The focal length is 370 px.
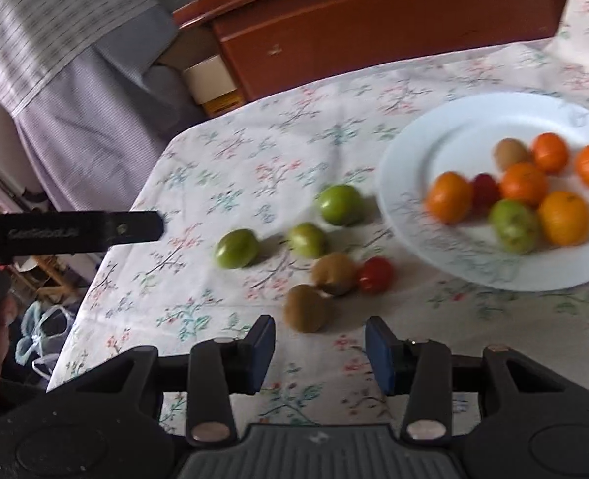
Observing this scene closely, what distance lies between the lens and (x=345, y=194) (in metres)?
0.25

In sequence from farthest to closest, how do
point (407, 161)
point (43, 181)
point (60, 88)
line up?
point (43, 181) > point (60, 88) > point (407, 161)

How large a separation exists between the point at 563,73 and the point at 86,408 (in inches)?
17.04

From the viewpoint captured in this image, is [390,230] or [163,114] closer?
[390,230]

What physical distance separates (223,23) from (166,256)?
0.902ft

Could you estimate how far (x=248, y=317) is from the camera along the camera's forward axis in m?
0.24

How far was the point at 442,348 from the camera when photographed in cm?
8.9

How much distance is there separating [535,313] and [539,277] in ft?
0.07

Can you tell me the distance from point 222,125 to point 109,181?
30.6 cm

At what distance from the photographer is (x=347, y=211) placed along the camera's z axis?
253mm

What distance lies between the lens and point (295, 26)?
36.7 cm

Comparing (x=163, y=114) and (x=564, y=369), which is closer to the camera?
(x=564, y=369)

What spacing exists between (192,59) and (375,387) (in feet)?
2.13

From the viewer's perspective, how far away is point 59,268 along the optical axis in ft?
2.70

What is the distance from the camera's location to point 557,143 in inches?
7.76

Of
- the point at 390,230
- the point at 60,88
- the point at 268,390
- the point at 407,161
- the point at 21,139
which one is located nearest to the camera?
the point at 268,390

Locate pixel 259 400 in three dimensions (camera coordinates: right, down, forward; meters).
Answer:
(-0.021, 0.094, 0.199)

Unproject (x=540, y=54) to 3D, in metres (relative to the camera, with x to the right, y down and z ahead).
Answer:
(0.261, -0.200, 0.292)

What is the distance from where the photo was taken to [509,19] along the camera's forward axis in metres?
0.30

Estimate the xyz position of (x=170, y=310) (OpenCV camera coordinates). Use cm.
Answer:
(-9.9, 5.6, 27.9)

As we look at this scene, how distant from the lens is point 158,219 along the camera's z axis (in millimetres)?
221

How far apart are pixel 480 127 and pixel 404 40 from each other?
16.0 centimetres

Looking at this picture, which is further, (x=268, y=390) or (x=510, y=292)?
(x=268, y=390)
